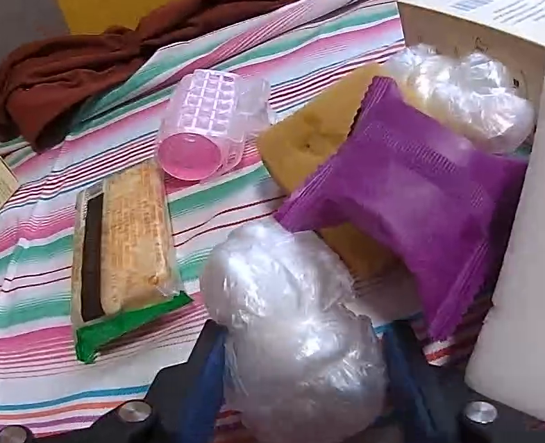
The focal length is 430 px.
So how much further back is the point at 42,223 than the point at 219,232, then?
5.8 centimeters

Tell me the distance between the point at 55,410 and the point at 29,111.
25.8 centimeters

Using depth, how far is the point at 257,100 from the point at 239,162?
3.5 centimeters

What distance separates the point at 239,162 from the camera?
21.6 centimeters

